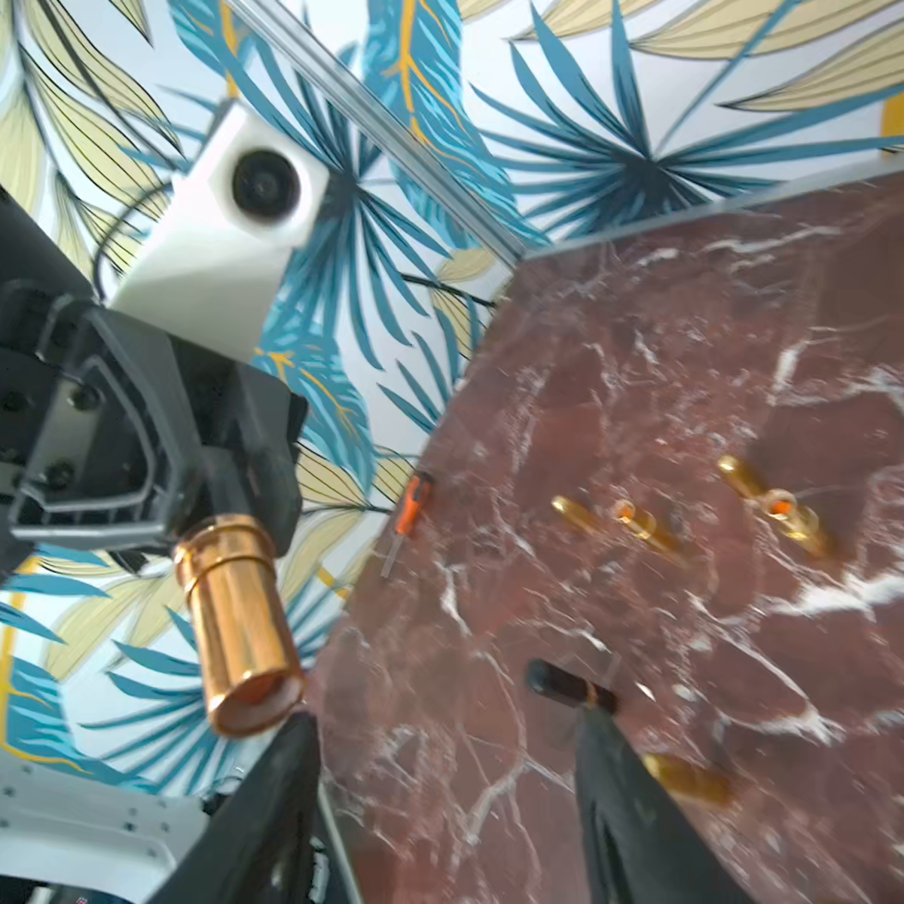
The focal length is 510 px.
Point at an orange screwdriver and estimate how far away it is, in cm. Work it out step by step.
Location: (421, 484)
Edges: (383, 578), (425, 472)
Size in the image = √((425 - 383)² + (578 - 472)²) = 114 px
Actual size ≈ 14.9 cm
Distance = focal length × actual size / size in the image = 510 × 14.9 / 114 = 66.7 cm
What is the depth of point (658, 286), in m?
0.531
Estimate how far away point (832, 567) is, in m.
0.305
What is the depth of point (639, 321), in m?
0.530
